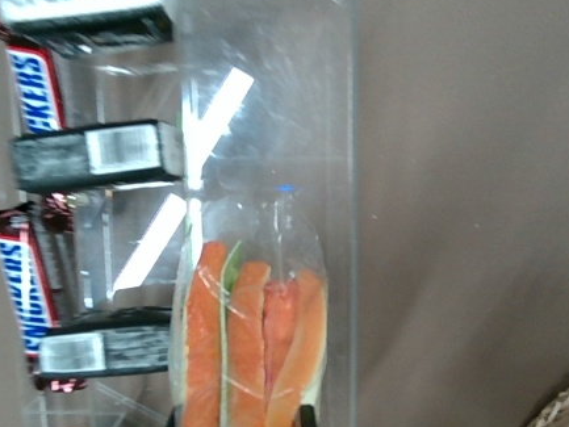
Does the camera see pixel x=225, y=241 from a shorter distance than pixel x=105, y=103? Yep
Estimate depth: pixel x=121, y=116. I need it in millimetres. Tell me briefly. Depth: 377mm.
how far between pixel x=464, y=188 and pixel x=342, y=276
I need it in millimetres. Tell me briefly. Somewhere around 109mm.
